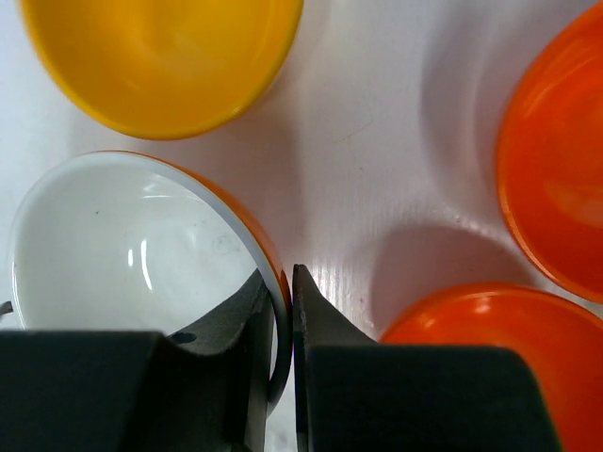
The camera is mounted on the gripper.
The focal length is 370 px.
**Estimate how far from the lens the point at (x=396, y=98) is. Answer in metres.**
About 0.17 metres.

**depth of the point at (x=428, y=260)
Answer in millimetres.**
About 190 millimetres.

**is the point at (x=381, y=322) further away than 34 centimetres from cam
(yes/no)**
No.

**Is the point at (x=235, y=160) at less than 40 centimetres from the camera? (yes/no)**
Yes.

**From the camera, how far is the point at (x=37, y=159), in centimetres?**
About 21 centimetres.

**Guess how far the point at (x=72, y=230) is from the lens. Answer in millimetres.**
About 148 millimetres.

